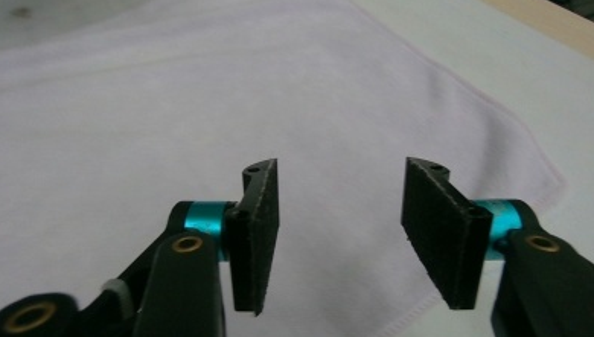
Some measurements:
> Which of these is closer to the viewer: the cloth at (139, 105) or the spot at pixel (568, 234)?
The spot at pixel (568, 234) is nearer the lens.
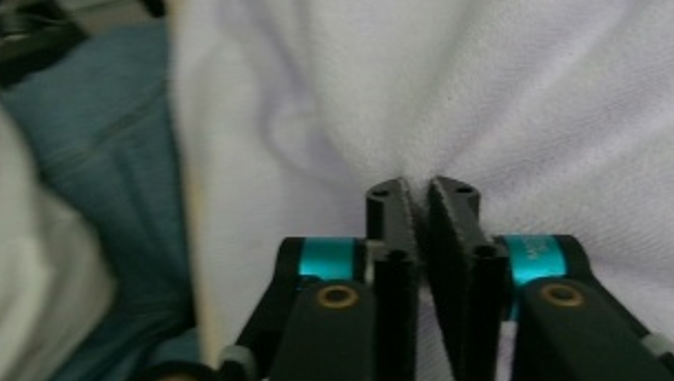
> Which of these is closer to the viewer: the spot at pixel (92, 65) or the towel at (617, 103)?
The towel at (617, 103) is nearer the lens.
